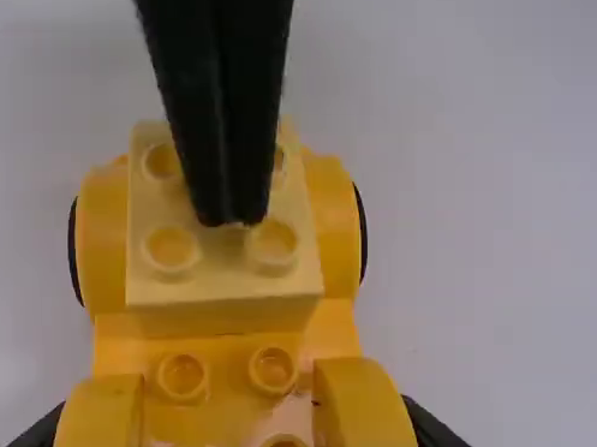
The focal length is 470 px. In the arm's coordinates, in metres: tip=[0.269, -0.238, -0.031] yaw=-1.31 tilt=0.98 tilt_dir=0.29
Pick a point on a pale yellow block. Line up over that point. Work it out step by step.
Pale yellow block: pixel (225, 254)
Spot straight below the gripper: (237, 423)
Error right in the picture ≈ 0.000 m
Error up in the picture ≈ 0.021 m
Picture right, in the arm's axes = (cos(yaw), sin(yaw)) = (cos(-1.31), sin(-1.31)) = (0.258, -0.966)
Picture up, in the arm's axes = (-sin(yaw), cos(yaw)) = (0.966, 0.258)
Move = error right × picture right + error up × picture up = 0.000 × (0.258, -0.966) + 0.021 × (0.966, 0.258) = (0.020, 0.005) m
Goal = tip + move = (0.269, -0.238) + (0.020, 0.005) = (0.289, -0.233) m
Length of the move = √(0.020² + 0.005²) = 0.021 m
Lined up before the move (within 0.02 m)? 0.021 ≥ 0.02, so no
